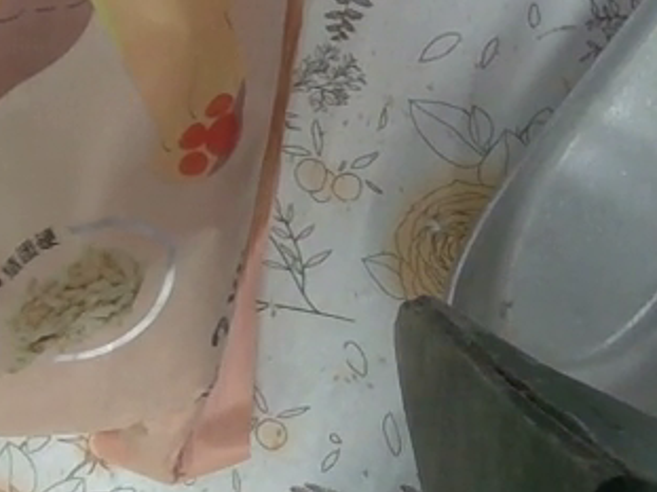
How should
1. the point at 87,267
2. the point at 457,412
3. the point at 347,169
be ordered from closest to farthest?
the point at 457,412 < the point at 87,267 < the point at 347,169

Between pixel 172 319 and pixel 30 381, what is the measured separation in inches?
1.37

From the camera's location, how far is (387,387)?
0.889 ft

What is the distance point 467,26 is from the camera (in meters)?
0.26

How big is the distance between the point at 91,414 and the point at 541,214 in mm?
132

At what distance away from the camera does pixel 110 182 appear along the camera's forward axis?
18.2 cm

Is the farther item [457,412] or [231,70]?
[231,70]

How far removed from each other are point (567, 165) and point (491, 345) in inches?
5.79

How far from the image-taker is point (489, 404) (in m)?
0.11

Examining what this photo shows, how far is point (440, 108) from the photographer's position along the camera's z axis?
0.850 feet

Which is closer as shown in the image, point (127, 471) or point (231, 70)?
point (231, 70)

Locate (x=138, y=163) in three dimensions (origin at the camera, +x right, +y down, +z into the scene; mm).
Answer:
(-39, -17, 185)

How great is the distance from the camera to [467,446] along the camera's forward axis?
118mm

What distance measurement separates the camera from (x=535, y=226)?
0.26 meters

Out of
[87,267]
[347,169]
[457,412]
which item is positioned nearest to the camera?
[457,412]

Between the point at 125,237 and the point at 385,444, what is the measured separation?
118 mm

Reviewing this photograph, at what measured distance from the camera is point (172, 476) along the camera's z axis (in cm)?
26.0

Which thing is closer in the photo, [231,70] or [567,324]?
[231,70]

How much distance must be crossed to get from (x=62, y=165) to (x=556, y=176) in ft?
0.45

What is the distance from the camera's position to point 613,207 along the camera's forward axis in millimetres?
264

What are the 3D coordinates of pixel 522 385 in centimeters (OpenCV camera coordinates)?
(2.1, 1.5, 10.7)

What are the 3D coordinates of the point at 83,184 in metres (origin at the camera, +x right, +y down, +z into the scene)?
(-0.050, -0.012, 0.180)
